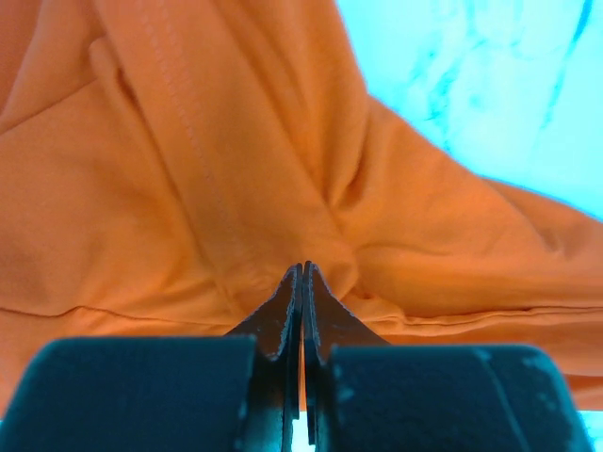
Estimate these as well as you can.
(1) Please tell me the depth of the surface at (310, 179) as seen from the camera. Measure in m. Number only.
Solution: 0.159
(2) delta depth the surface at (366, 296) vs the surface at (156, 193) in m? Number only.
Solution: 0.035
(3) Please compare the surface at (579, 363) and the surface at (323, 215) and say which is nearer to the camera.
Solution: surface at (323, 215)
(4) Where along the depth axis is the surface at (307, 346), counting from the camera in m? Number only.
Solution: 0.074
(5) Quick one: depth of the surface at (428, 126) in m? Number only.
Solution: 0.186
